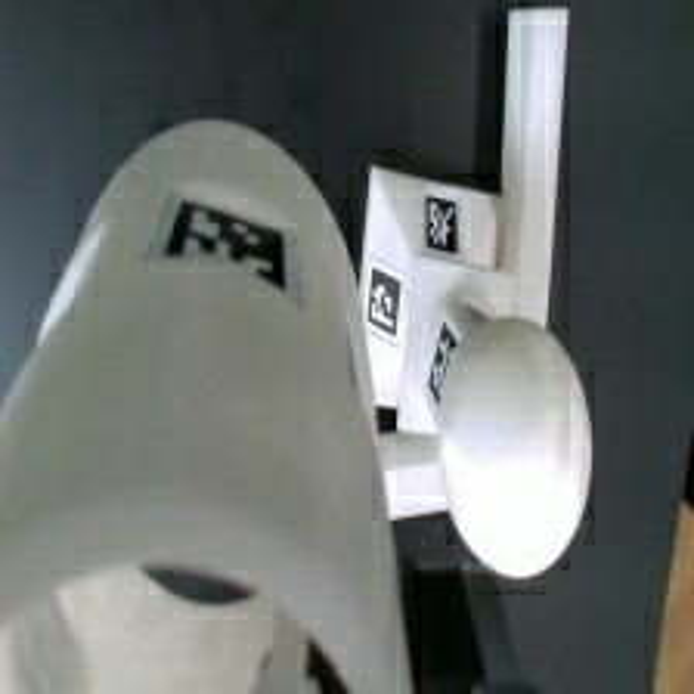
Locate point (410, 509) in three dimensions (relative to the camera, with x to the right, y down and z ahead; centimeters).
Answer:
(3.9, 6.3, 32.3)

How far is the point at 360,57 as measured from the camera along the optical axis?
0.288 metres

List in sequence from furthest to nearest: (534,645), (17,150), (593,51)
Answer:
(534,645)
(593,51)
(17,150)

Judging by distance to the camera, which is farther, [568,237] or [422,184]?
[568,237]

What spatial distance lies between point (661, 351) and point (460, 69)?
0.197 m

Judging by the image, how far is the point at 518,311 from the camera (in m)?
0.301

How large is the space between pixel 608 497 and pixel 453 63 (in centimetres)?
22.4

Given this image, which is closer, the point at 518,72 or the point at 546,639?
the point at 518,72

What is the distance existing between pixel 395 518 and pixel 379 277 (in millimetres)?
106

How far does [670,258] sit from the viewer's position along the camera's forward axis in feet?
1.135

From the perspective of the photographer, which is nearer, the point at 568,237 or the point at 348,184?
the point at 348,184

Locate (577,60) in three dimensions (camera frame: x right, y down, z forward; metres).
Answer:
(0.142, -0.100, 0.310)

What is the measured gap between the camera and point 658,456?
0.376m

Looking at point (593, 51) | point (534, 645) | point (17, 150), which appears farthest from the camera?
point (534, 645)

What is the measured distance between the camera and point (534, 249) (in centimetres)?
29.4

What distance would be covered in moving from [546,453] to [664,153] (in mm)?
222

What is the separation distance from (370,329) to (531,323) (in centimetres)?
12.8

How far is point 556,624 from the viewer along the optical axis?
0.390 metres

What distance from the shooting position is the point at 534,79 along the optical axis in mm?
277

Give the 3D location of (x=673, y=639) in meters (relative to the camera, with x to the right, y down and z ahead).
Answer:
(0.891, 0.465, 1.354)

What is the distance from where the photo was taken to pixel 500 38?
299 millimetres

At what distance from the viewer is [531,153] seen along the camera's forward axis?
11.16 inches

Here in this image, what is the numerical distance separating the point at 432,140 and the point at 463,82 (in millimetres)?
27
